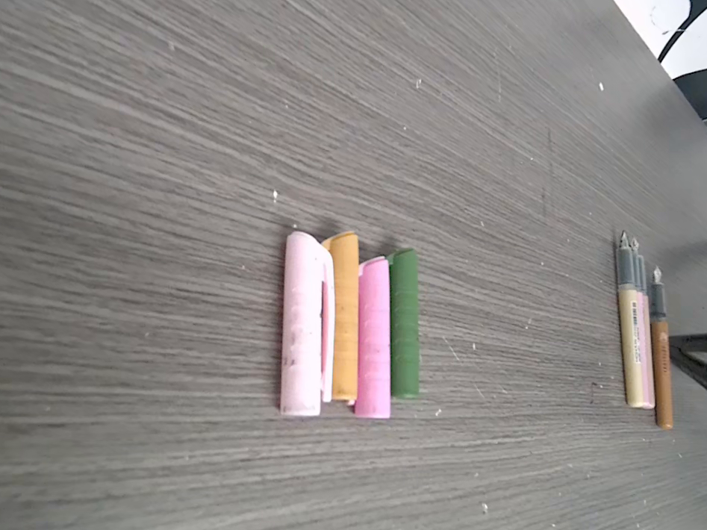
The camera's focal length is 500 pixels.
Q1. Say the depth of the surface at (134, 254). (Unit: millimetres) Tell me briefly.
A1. That's 140 mm.

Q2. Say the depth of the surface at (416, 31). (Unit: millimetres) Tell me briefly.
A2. That's 265 mm.

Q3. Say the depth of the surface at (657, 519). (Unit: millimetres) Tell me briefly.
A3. That's 391 mm.

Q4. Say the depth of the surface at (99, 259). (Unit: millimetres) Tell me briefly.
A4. That's 133 mm.

